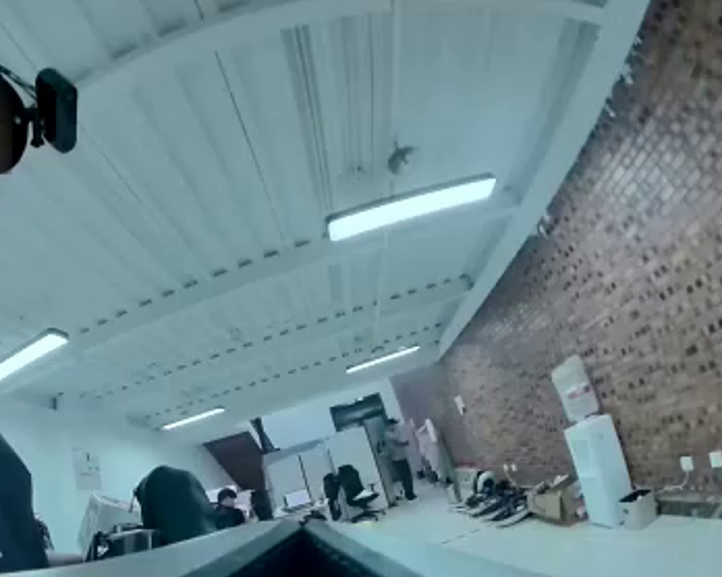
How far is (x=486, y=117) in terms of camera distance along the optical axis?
216.8 cm

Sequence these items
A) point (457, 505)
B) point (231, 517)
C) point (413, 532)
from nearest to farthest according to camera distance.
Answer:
point (231, 517) < point (413, 532) < point (457, 505)

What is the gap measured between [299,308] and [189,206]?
5.973 ft

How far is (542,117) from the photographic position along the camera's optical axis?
7.250 ft

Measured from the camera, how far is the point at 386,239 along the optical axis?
2.647 metres

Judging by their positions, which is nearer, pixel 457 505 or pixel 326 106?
pixel 326 106

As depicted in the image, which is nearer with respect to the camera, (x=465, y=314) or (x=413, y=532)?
(x=413, y=532)

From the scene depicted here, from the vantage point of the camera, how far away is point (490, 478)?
4137mm

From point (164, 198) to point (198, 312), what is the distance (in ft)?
4.556

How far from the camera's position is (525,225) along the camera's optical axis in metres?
2.840

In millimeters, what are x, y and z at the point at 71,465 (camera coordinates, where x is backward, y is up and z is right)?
(-2412, -2033, -3579)

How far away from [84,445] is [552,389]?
18.705 feet

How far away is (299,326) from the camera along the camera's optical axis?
12.554ft

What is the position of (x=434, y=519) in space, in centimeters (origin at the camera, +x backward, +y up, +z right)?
(-360.2, -312.1, 117.1)

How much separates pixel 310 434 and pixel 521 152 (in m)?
5.907

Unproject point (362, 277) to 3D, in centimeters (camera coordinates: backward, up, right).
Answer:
(-338.7, 12.3, 1.3)

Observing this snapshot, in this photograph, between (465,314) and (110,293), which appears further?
(465,314)

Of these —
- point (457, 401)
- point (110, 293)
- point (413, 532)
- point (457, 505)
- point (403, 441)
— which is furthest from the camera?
point (403, 441)

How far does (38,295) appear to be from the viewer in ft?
5.575

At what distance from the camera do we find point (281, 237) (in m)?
2.468

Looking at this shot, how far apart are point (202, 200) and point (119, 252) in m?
0.735

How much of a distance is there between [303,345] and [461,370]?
8.677 ft

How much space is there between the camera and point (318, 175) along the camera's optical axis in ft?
7.004
